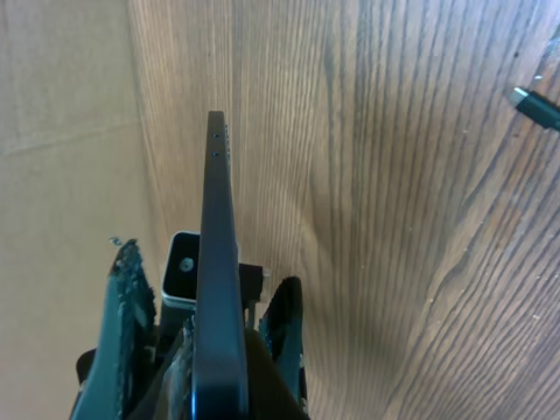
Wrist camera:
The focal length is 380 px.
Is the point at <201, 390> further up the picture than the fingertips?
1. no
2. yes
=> 1
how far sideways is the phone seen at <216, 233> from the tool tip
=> 0.4 cm to the left
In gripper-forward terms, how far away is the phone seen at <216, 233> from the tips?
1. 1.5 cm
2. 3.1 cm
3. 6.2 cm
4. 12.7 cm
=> 1
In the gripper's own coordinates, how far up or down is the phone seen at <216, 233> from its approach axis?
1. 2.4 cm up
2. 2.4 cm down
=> 1
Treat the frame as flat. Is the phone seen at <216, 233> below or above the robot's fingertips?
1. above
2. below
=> 1
